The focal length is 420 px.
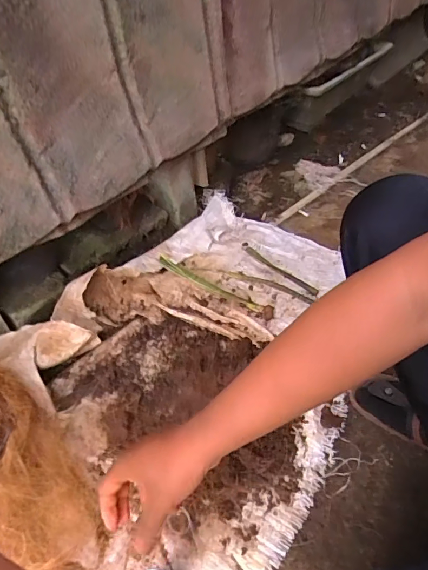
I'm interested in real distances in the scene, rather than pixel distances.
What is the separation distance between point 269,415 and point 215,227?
2.382 feet

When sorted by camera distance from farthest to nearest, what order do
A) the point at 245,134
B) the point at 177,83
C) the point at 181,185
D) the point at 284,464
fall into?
the point at 245,134 > the point at 181,185 > the point at 177,83 > the point at 284,464

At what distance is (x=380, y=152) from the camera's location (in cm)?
125.3

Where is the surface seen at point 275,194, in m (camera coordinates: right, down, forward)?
(0.175, -0.249, 1.166)

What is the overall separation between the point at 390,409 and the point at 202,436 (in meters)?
0.42

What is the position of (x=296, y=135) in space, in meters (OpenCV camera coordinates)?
(0.267, -0.472, 1.332)

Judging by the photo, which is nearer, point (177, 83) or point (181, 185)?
point (177, 83)

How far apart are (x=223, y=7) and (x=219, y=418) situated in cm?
74.8

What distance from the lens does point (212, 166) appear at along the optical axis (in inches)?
48.07

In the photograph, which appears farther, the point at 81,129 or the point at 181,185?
the point at 181,185

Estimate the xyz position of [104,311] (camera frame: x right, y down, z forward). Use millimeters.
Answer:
(-221, 57, 905)

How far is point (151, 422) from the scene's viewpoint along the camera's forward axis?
0.73 m

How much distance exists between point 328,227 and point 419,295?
0.78 m

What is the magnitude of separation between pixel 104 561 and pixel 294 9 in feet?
3.66

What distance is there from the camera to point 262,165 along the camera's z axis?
1.29 meters

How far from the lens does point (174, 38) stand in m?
0.75

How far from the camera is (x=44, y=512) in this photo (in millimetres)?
564

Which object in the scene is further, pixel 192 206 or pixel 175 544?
pixel 192 206

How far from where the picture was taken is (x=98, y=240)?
3.305 feet

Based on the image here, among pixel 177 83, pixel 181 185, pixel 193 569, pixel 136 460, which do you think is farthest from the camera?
pixel 181 185

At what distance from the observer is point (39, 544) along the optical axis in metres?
0.53

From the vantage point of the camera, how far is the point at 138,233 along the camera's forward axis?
1.03m

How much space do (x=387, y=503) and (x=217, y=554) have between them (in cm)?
27.3
